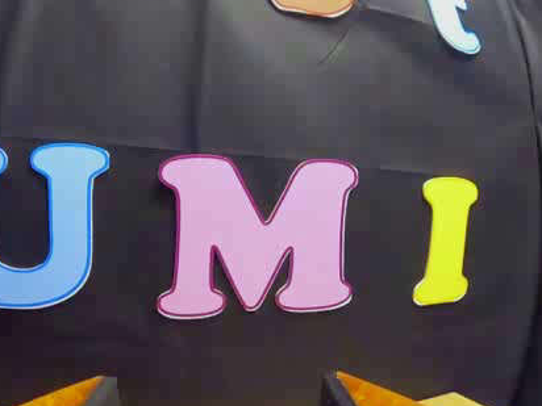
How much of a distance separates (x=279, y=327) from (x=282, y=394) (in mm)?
156

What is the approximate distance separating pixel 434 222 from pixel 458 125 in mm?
251

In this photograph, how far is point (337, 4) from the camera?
0.796 m

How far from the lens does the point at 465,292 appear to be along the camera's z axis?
82.5 cm

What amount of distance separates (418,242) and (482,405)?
530mm

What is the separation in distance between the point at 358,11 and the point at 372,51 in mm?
118

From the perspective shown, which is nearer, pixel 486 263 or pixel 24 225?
pixel 24 225

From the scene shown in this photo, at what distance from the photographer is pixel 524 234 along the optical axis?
87.7 centimetres

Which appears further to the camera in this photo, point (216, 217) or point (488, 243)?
point (488, 243)

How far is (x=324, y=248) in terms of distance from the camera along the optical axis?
729 mm

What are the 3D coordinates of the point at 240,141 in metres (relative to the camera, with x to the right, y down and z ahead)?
(-0.052, -0.121, 0.714)

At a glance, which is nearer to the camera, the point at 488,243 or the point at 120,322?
the point at 120,322

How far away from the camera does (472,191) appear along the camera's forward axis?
842 mm

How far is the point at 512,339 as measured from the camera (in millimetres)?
852

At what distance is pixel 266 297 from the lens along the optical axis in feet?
2.328

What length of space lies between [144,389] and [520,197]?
930 millimetres

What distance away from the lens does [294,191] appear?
723 millimetres

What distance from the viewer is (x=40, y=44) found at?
633mm

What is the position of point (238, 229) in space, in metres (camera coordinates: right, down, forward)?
(-0.053, 0.050, 0.697)

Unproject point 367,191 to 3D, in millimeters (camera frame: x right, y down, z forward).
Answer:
(182, -24, 775)

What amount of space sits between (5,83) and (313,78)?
572 mm
